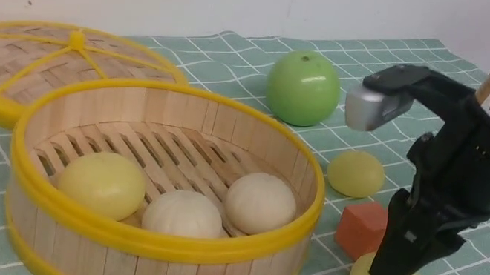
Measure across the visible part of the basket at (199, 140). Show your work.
Real size ~ 20.4 cm
Edges: (7, 188), (318, 217)
Apparent size = sqrt((318 - 7)**2 + (217 - 188)**2) = 312 px
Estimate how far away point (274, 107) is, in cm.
70.5
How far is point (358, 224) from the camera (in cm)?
51.1
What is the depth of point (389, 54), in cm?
102.7
